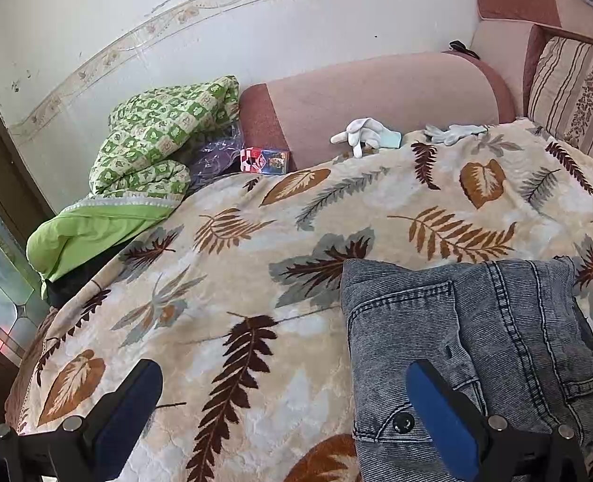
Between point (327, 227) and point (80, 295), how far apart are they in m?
0.48

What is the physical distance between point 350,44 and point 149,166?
736 mm

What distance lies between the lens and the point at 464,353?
17.1 cm

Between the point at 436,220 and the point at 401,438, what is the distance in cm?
31.5

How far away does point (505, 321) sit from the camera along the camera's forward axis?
0.17m

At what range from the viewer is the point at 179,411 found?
9.18 inches

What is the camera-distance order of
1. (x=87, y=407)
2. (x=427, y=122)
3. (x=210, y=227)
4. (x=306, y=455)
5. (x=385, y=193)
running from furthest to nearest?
(x=427, y=122)
(x=210, y=227)
(x=385, y=193)
(x=87, y=407)
(x=306, y=455)

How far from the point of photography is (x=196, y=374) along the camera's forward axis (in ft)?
0.88

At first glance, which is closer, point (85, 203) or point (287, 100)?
point (85, 203)

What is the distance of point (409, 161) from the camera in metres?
0.54

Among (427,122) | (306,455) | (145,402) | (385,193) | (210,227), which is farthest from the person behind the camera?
(427,122)

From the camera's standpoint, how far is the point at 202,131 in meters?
0.68

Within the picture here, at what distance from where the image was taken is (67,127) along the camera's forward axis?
789 mm

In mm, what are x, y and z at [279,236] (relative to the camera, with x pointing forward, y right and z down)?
(448, -27, -6)

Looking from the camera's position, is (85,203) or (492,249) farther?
(85,203)

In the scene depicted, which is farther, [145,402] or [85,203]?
[85,203]

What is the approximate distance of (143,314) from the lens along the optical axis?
384 millimetres

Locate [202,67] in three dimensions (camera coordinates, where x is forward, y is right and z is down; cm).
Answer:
(78.8, -29.3, -57.9)

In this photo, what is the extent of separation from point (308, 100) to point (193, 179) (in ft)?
1.11

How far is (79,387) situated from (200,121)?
611 mm

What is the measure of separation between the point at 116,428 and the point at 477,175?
0.58 meters

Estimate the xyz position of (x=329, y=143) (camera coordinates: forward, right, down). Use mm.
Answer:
(665, 79, -235)

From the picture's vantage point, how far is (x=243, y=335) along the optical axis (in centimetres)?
30.2
